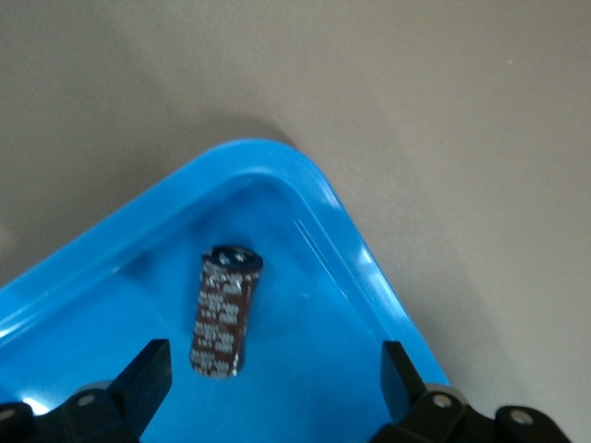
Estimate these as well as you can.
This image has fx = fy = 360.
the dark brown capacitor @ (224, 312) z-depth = 17 centimetres.
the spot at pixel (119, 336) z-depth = 20 centimetres.
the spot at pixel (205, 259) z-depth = 16 centimetres.
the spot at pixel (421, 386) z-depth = 12 centimetres.
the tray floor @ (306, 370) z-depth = 22 centimetres.
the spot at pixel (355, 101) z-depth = 17 centimetres.
